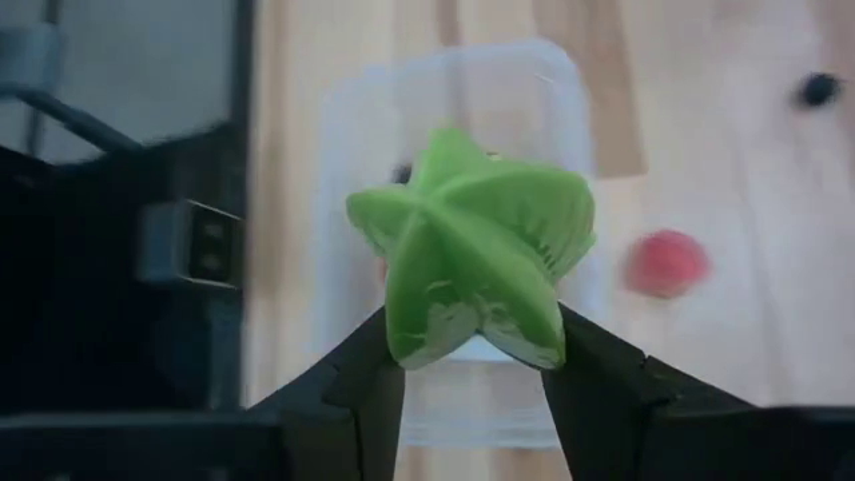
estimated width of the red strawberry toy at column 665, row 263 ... 3.6 cm
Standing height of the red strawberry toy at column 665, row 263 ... 2.2 cm
